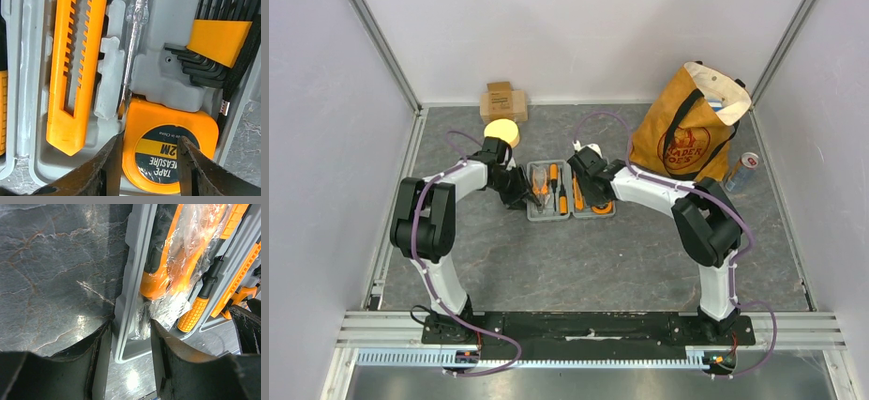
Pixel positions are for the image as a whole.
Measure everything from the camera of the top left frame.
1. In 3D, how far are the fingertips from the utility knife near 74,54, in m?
0.065 m
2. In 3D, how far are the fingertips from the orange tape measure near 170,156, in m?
0.017 m
